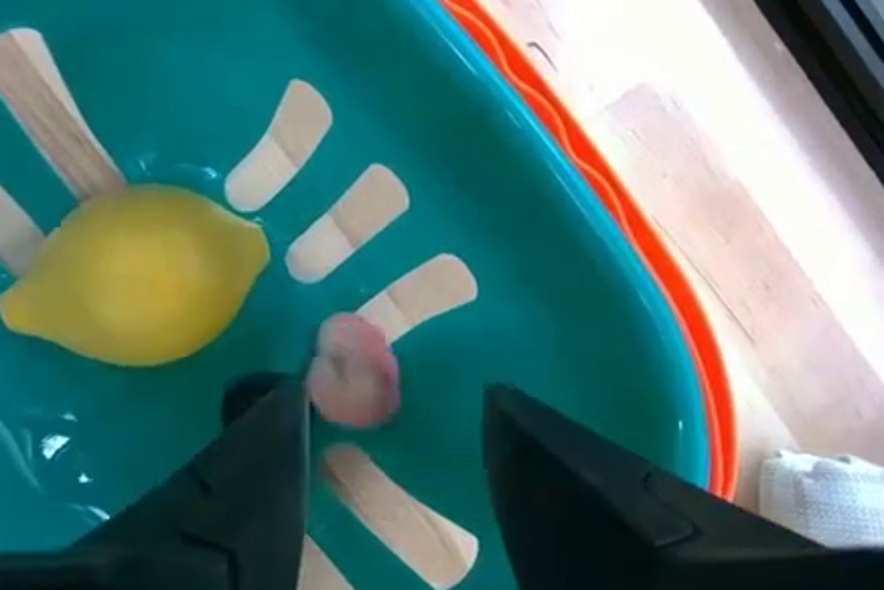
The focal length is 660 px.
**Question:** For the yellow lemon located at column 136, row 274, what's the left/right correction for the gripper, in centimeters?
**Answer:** Something like 5.7 centimeters to the left.

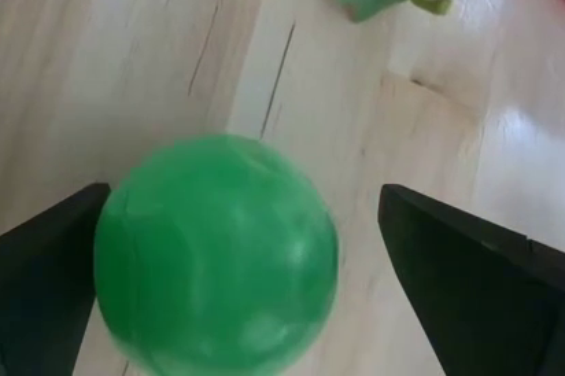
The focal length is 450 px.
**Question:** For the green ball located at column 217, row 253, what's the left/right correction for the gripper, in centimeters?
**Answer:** Something like 1.0 centimeters to the left.

